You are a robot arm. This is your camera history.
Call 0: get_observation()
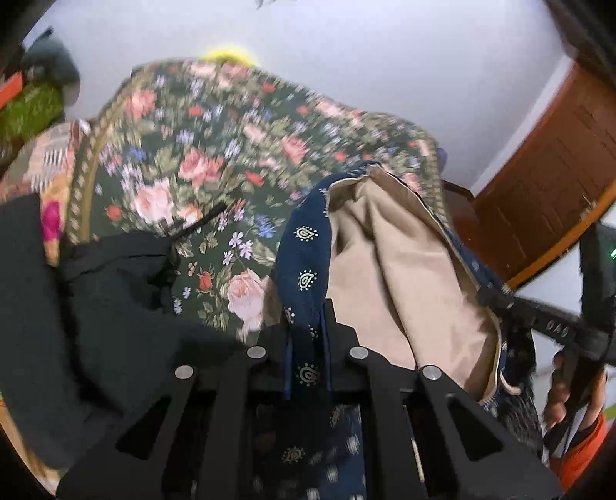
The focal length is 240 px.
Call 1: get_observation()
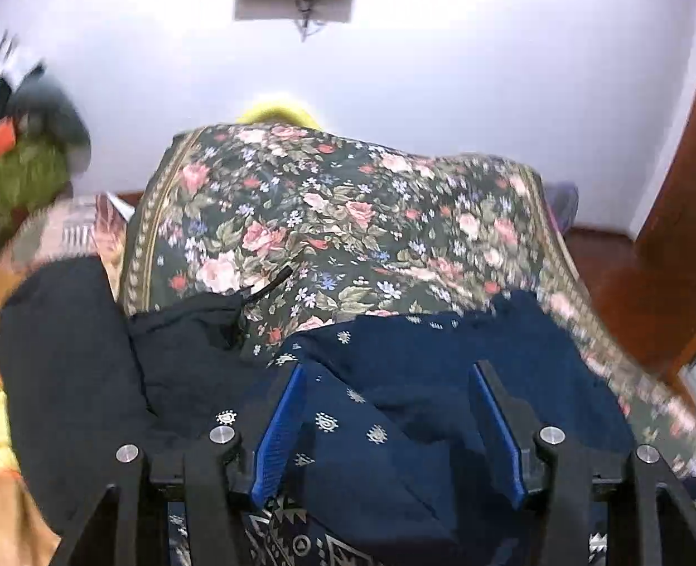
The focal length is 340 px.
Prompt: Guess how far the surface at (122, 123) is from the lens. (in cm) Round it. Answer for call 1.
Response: 106 centimetres

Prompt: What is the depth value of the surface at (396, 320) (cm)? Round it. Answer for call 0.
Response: 16 centimetres

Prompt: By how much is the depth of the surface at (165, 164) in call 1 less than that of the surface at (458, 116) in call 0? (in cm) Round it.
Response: 66 centimetres

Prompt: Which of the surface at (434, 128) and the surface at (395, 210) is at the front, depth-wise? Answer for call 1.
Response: the surface at (395, 210)

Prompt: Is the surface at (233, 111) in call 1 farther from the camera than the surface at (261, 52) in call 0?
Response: yes

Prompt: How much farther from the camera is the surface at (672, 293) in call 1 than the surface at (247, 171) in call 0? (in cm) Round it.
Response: 98 centimetres

